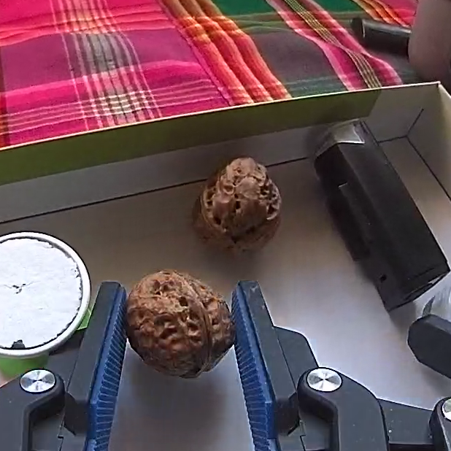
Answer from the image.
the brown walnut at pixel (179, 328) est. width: 3 centimetres.
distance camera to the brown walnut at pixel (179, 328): 10 centimetres.
